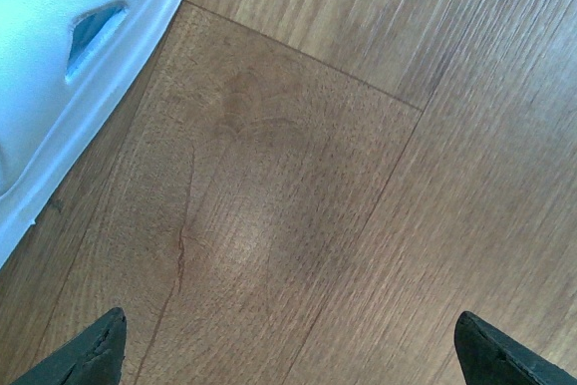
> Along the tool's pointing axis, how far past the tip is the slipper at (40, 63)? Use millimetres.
Roughly 51 mm ahead of the tips.
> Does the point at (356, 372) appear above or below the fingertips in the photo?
The point at (356, 372) appears below the fingertips in the photo.
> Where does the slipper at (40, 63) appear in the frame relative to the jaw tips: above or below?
The slipper at (40, 63) appears above the jaw tips in the frame.
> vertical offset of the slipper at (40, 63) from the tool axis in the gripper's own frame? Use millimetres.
Roughly 55 mm up.
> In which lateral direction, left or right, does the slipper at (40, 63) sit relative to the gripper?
I'd say left.
